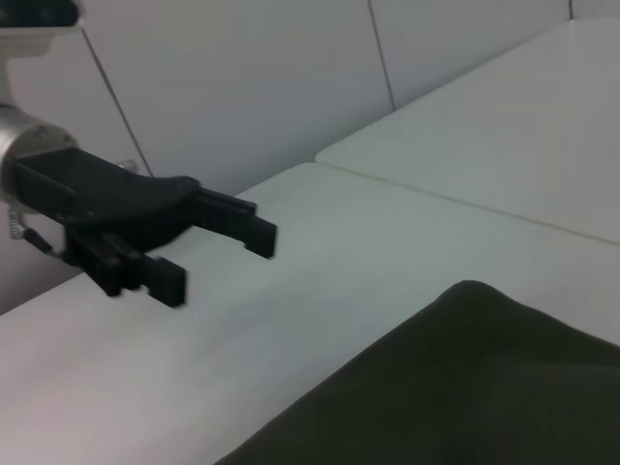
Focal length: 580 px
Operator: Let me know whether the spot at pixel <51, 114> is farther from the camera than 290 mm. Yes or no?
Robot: yes
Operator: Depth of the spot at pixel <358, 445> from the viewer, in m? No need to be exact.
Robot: about 0.36 m
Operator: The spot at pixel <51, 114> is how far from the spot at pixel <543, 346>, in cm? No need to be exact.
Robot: about 60 cm
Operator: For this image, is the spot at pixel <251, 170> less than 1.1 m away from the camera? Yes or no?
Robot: yes
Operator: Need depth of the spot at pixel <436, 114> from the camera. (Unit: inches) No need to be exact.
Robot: about 33 in
